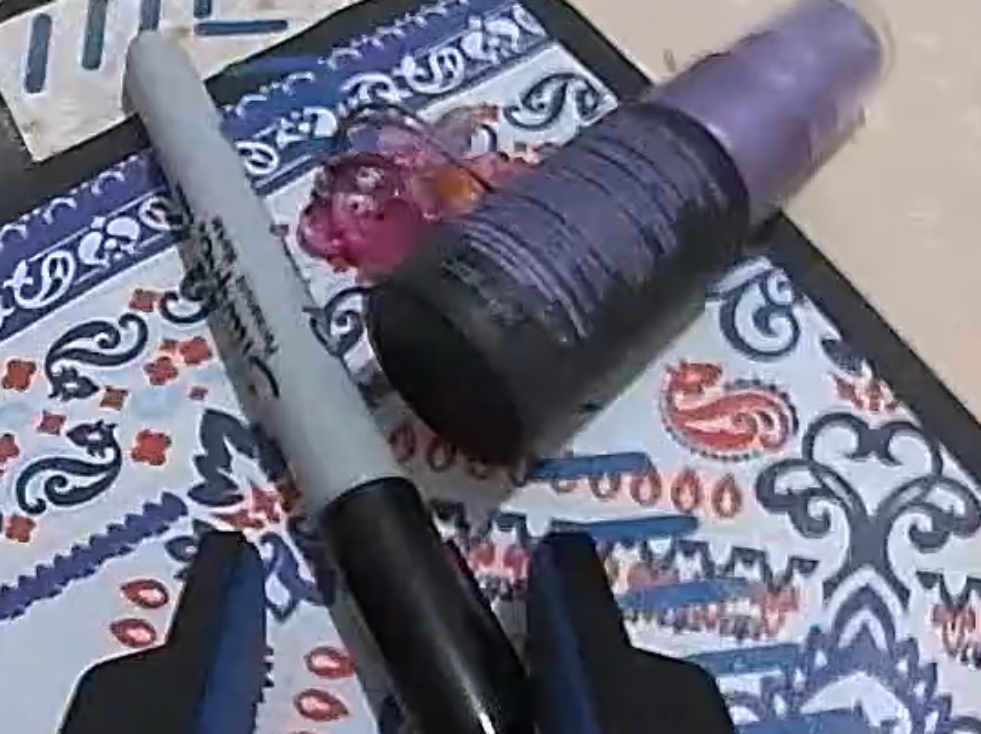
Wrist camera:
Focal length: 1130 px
How wide does the hand have to open to take the small dark spray bottle @ (528, 309)?
about 1.0 inches
